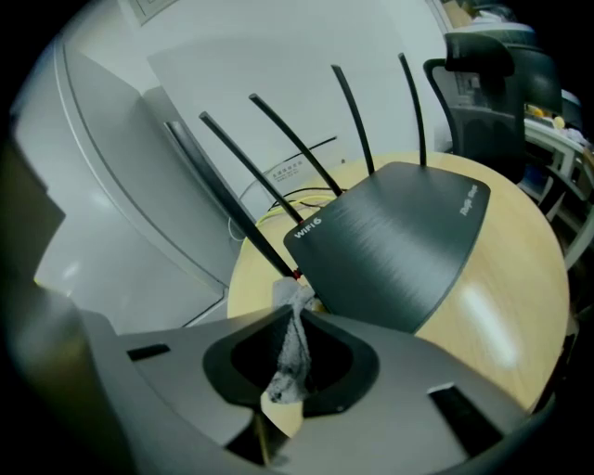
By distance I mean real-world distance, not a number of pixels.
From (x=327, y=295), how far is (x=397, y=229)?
0.093 metres

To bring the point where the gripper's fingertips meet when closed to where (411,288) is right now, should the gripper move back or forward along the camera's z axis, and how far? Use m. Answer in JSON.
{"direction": "back", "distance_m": 0.025}

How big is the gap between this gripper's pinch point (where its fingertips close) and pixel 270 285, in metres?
0.103

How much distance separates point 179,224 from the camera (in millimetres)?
273

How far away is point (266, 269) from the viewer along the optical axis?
9.04 inches

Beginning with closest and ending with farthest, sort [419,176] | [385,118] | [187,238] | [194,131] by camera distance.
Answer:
[419,176]
[187,238]
[194,131]
[385,118]

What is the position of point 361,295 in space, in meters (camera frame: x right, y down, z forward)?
(0.051, 0.047, 0.097)

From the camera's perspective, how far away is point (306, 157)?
181 mm

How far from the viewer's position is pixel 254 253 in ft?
0.913

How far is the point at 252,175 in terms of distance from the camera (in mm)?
446

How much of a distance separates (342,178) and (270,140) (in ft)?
0.847

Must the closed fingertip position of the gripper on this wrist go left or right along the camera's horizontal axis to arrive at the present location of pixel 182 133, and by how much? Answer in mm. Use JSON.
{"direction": "left", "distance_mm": 81}

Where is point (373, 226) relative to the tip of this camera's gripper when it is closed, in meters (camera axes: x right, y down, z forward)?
(0.089, -0.061, 0.031)

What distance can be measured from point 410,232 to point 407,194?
0.066m

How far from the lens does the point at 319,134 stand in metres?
0.412

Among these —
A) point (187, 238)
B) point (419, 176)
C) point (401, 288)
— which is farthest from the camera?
point (187, 238)

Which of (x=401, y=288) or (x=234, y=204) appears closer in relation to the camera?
(x=401, y=288)

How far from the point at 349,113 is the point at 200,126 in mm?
496

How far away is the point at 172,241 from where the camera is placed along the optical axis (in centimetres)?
21.8

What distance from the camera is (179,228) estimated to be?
10.44 inches

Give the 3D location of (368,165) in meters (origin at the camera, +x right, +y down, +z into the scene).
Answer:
(0.131, -0.125, 0.224)

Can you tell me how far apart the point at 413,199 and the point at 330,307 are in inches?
5.97

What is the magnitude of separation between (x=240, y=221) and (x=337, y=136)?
1.624 ft

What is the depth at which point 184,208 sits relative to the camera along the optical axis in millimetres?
337

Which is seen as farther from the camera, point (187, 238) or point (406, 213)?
point (187, 238)

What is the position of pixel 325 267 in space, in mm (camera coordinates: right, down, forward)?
(28, 32, 131)
